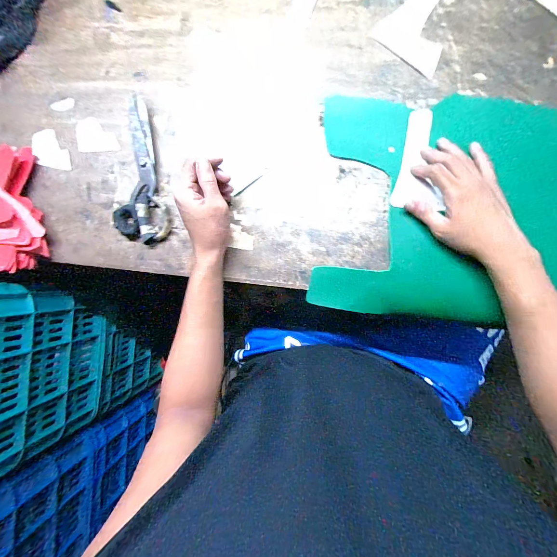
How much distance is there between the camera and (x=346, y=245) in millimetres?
397

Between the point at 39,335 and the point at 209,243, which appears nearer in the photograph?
the point at 209,243

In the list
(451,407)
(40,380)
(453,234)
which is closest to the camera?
(453,234)

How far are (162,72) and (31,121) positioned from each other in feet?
0.82

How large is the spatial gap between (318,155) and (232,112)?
156 millimetres

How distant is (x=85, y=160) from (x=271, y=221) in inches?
13.20

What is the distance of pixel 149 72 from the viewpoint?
435mm

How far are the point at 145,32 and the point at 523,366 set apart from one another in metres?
0.73

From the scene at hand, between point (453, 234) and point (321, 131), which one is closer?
point (453, 234)

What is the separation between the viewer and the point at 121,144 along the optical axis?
1.475ft

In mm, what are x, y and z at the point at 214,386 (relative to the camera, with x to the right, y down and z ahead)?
(-96, 162, 405)

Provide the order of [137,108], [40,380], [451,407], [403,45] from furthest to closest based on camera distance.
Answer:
[40,380] → [451,407] → [137,108] → [403,45]

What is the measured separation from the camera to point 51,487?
573 millimetres

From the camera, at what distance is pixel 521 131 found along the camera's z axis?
1.240 feet

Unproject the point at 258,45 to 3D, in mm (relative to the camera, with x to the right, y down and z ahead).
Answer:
(-32, -362, 420)

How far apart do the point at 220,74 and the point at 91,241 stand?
0.35 m

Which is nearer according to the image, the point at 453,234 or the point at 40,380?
the point at 453,234

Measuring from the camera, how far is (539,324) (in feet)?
1.01

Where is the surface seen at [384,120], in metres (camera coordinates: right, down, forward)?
(0.153, -0.228, 0.390)

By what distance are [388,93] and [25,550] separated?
1.03 meters

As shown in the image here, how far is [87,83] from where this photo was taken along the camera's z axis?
1.493ft

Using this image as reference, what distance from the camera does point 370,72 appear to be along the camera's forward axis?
39.2 cm

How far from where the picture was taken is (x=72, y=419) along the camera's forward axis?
2.029ft
